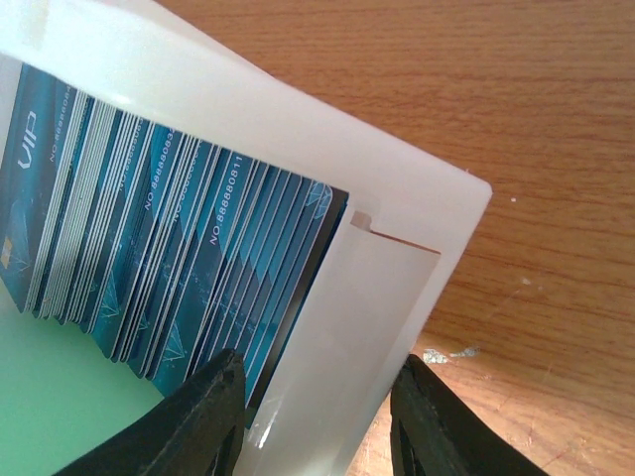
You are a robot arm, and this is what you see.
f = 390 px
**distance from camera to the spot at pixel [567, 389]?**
Its depth is about 97mm.

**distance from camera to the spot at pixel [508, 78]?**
Its depth is about 96mm.

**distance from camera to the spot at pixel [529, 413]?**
Its depth is about 101mm.

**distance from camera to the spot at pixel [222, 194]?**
Its depth is about 108mm.

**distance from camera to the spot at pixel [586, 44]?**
Its depth is about 89mm.

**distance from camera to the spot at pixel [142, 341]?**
Its depth is about 126mm.

